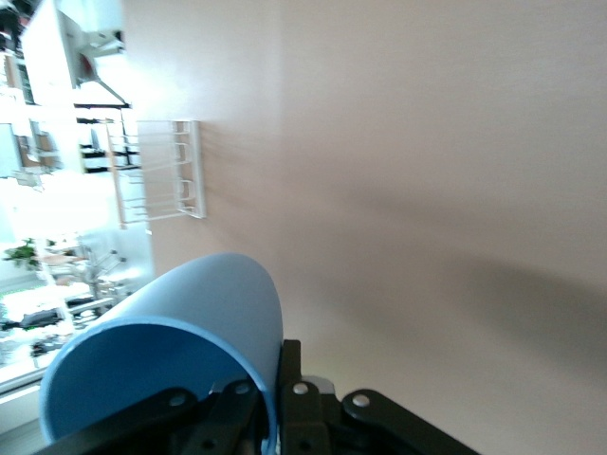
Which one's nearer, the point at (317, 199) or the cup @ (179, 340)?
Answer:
the cup @ (179, 340)
